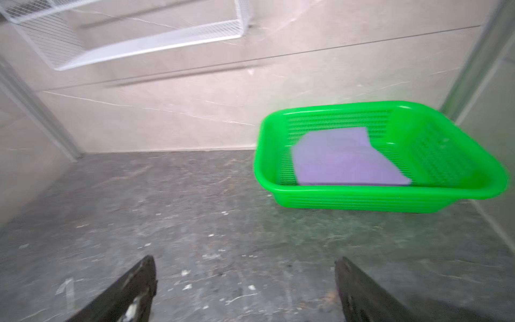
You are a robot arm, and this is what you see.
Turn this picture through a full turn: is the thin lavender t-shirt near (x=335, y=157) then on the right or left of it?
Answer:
Right
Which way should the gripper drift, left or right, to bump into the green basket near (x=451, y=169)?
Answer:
Right
